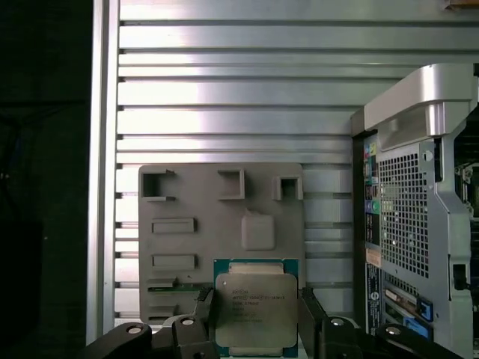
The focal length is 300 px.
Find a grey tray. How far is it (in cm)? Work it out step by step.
Position in the image: (186, 224)
Edge pixels: (139, 244), (303, 241)
Size in the image = √((303 − 139)² + (244 − 241)²) = 164 px
True size ≈ 21.5 cm
Distance = focal length × true size ÷ size in the image = 300 × 21.5 ÷ 164 = 39.3 cm
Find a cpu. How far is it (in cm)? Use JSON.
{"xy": [256, 307], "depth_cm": 15.2}
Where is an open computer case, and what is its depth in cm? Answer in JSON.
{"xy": [420, 224], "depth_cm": 26.2}
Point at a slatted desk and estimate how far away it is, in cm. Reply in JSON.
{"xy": [224, 96], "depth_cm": 40.3}
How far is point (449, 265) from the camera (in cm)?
22.6
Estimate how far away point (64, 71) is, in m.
1.239
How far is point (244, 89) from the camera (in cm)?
40.3
